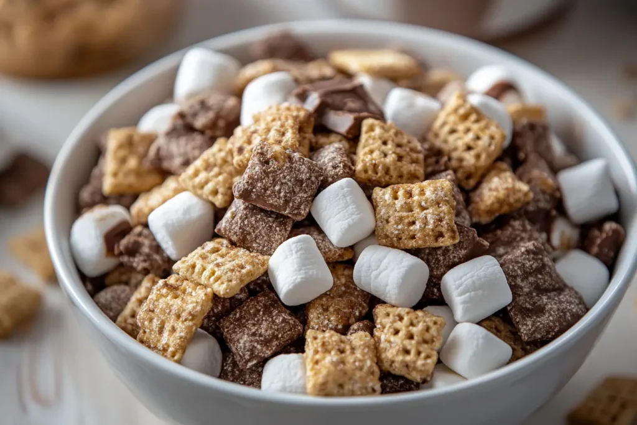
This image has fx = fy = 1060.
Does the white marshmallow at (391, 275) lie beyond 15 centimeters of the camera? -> Yes.
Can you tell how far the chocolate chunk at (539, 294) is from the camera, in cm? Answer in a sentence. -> The camera is separated from the chocolate chunk at (539, 294) by 28.8 centimeters.
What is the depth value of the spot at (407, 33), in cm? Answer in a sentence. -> The distance from the camera to the spot at (407, 33) comes out to 36.8 centimeters.
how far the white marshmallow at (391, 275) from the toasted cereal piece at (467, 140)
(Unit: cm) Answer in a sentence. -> distance from the white marshmallow at (391, 275) to the toasted cereal piece at (467, 140) is roughly 5.5 centimeters
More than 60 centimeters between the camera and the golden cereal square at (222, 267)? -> No.
